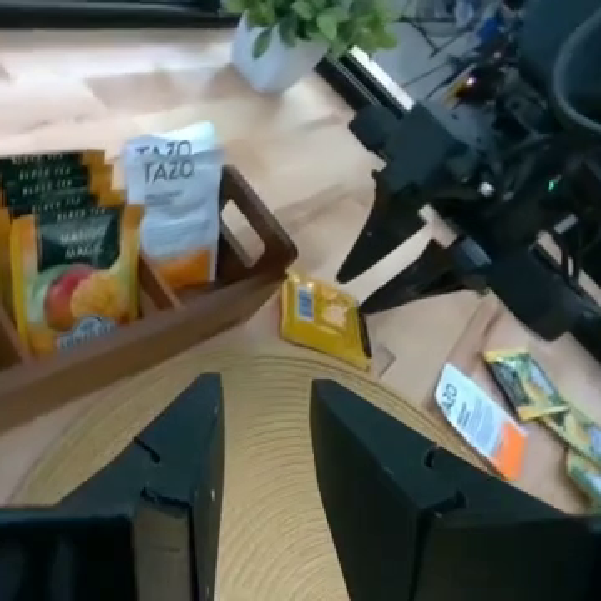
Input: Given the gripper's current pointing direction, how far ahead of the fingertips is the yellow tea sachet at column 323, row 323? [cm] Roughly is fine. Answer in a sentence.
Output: The axial distance from the jaws to the yellow tea sachet at column 323, row 323 is 25cm.
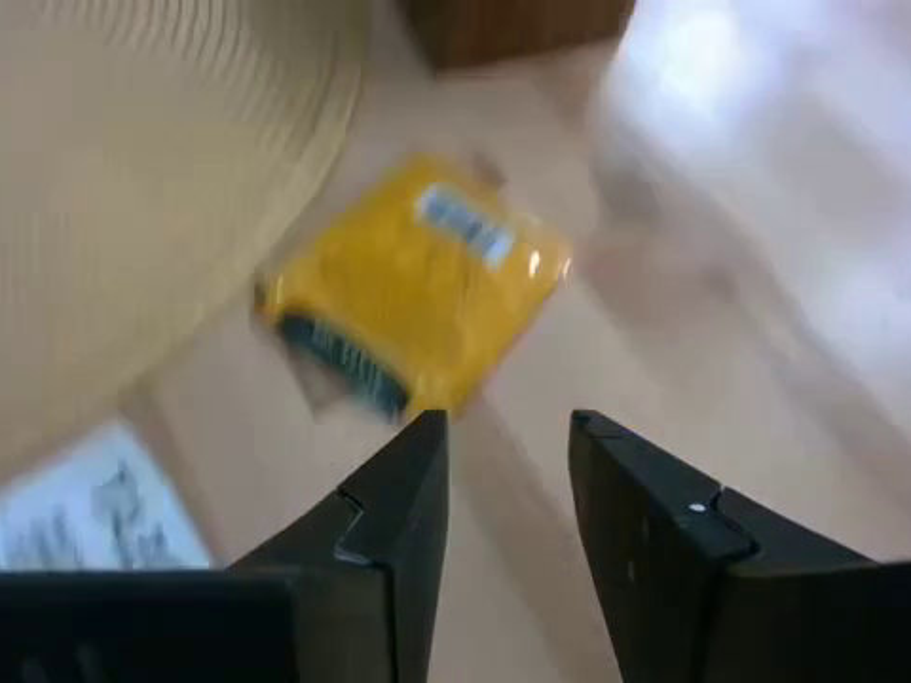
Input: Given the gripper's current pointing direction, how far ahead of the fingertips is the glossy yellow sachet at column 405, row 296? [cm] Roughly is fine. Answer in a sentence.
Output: The axial distance from the jaws to the glossy yellow sachet at column 405, row 296 is 7cm.
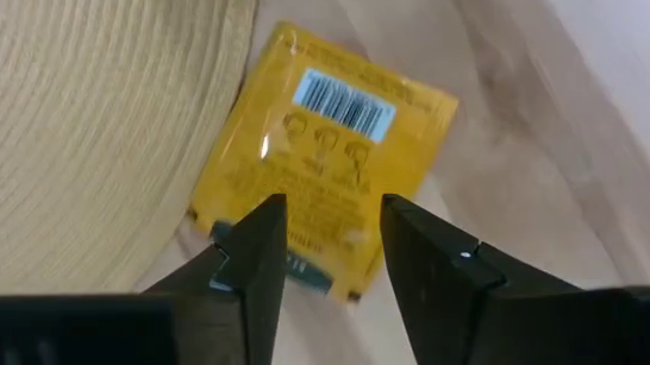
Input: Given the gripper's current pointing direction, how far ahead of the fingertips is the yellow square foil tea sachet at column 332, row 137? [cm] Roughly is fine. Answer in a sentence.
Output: The axial distance from the jaws to the yellow square foil tea sachet at column 332, row 137 is 2cm.
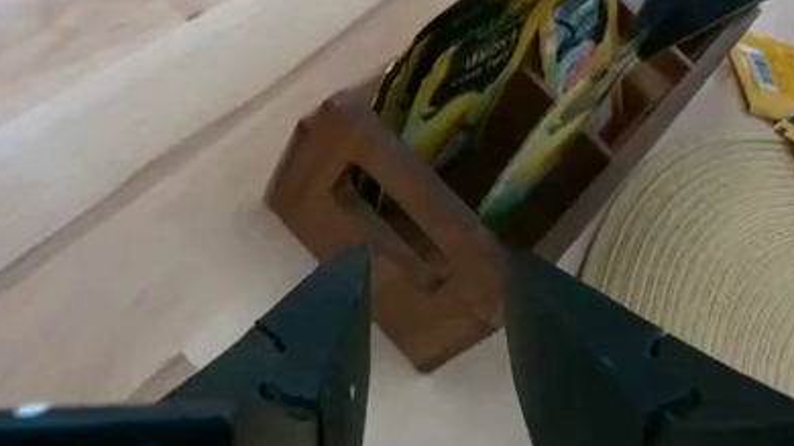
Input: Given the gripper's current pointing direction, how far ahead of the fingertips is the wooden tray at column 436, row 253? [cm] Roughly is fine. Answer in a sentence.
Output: The axial distance from the jaws to the wooden tray at column 436, row 253 is 7cm.
